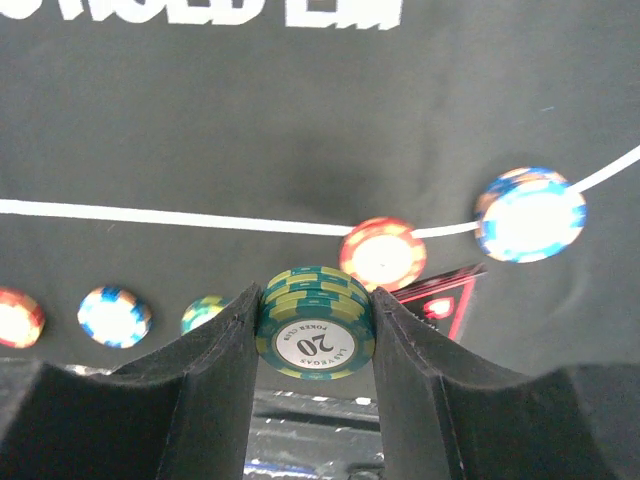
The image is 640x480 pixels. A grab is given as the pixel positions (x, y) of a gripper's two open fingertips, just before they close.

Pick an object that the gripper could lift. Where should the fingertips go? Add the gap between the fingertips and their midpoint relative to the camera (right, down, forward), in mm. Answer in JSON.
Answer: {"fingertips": [[74, 283], [161, 338]], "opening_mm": 62, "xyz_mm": [-127, 43, 245]}

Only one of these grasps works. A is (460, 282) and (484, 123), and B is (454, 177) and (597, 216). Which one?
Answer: B

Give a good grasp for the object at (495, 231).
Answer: [[458, 248], [586, 165]]

